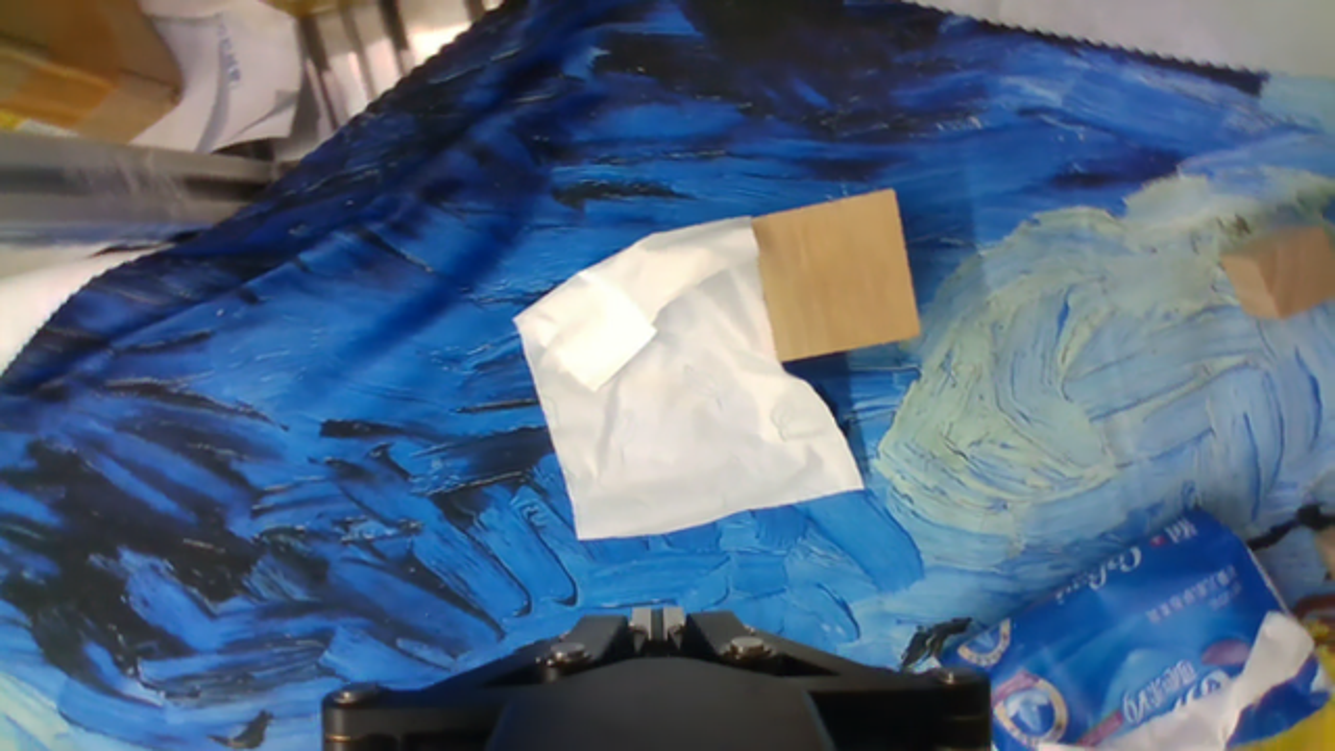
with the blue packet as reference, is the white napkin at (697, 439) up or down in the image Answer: Up.
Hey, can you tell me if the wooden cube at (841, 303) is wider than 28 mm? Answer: Yes.
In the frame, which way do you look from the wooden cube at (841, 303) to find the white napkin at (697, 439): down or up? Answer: Down.
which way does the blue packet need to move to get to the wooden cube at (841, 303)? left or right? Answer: Left.
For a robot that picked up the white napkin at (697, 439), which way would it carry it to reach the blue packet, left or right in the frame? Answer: Right.
